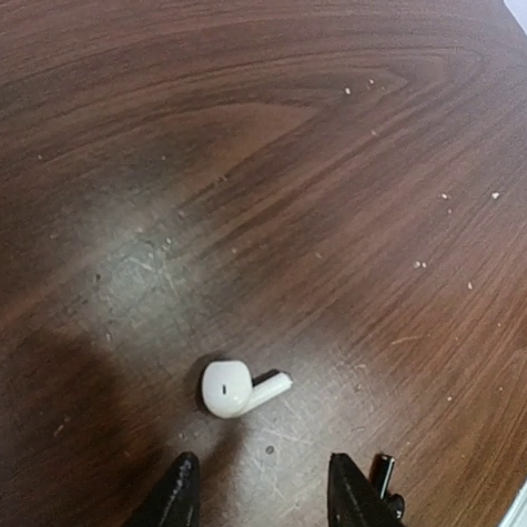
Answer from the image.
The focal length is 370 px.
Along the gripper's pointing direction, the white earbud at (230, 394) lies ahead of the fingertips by 1.9 centimetres.
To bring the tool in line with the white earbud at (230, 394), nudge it left.
